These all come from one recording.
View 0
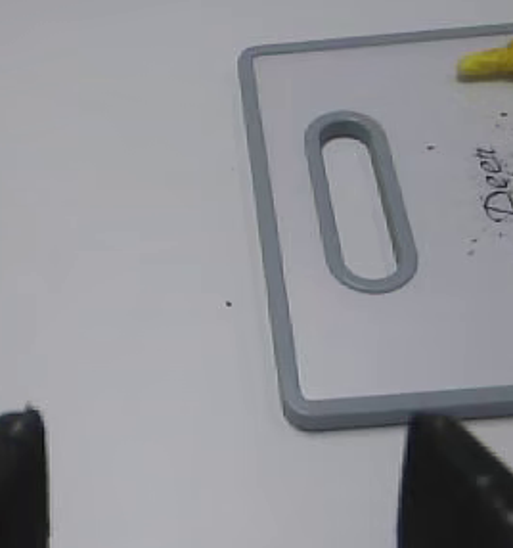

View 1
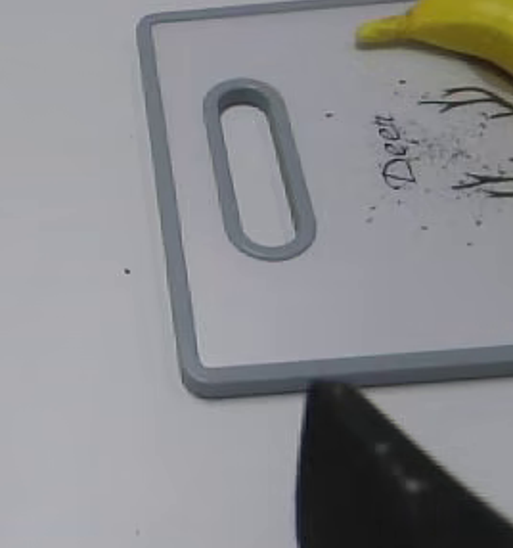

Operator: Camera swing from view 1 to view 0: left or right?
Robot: left
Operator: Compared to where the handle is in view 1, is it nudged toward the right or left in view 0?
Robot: right
